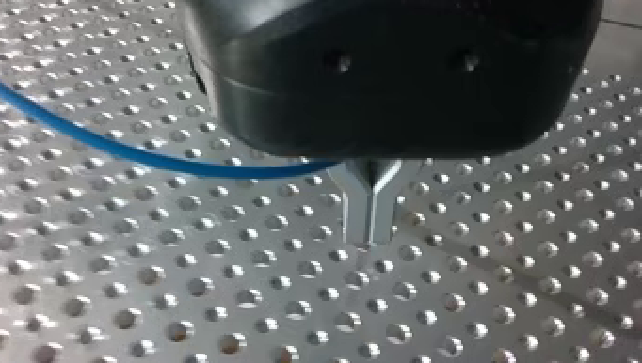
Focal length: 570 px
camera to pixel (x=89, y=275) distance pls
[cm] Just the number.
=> 22.3
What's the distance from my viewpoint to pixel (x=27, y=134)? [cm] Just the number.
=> 27.2
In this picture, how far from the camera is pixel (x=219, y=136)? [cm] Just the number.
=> 28.4
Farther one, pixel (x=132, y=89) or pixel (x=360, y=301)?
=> pixel (x=132, y=89)
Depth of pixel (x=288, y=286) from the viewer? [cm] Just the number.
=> 22.8
